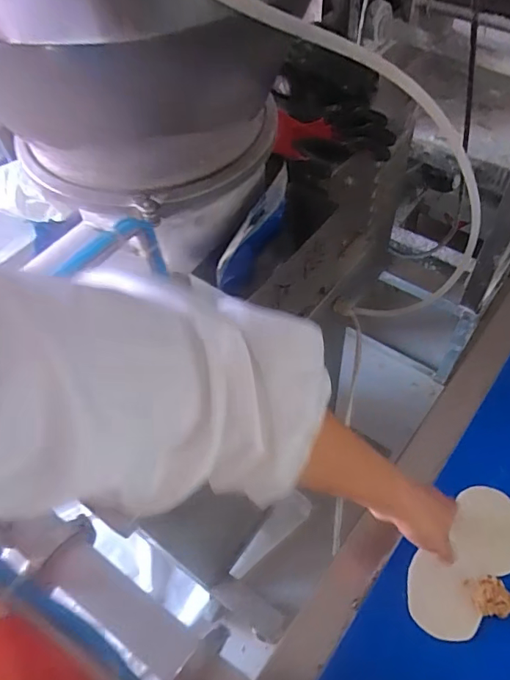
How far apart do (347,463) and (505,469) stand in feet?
1.128

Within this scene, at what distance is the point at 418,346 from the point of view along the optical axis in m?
1.623

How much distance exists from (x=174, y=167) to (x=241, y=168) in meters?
0.072

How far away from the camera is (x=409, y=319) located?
1616 mm

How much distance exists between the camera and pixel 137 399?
24.2 cm

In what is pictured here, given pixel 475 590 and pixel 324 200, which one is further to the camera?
pixel 324 200

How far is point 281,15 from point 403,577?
0.535m

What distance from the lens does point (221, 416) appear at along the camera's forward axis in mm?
283

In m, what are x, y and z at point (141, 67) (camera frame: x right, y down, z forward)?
(-0.073, -0.181, 0.348)

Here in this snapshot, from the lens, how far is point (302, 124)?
664 mm

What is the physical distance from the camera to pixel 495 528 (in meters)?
0.516

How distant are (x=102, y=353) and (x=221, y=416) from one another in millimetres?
82

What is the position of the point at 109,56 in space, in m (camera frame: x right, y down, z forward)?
(-0.090, -0.179, 0.334)

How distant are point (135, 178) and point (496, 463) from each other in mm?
531

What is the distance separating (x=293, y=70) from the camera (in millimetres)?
676

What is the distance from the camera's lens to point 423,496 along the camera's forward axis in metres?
0.389

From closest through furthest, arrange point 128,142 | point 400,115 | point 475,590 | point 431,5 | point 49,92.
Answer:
point 49,92, point 128,142, point 475,590, point 400,115, point 431,5

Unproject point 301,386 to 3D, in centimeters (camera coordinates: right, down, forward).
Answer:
(3.2, 3.1, 31.1)

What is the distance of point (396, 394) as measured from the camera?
1.515m

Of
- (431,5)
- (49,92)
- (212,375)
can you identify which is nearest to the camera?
(212,375)

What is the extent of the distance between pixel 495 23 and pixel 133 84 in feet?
2.905

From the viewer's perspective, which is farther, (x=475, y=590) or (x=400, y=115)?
(x=400, y=115)
